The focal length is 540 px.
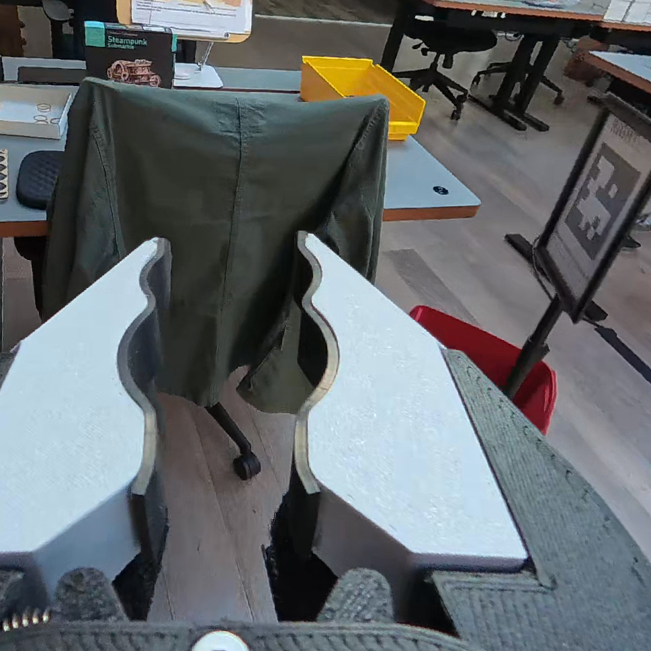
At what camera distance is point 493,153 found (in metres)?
3.512

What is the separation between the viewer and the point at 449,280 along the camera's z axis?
2338mm

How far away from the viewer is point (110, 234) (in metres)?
0.695

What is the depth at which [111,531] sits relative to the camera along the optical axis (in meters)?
0.068

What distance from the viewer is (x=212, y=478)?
137.7cm

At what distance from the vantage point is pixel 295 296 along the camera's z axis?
130 millimetres

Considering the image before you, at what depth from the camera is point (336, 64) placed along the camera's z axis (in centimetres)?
144.3

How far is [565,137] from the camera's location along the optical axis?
404.5 centimetres

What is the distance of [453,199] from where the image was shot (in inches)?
47.66
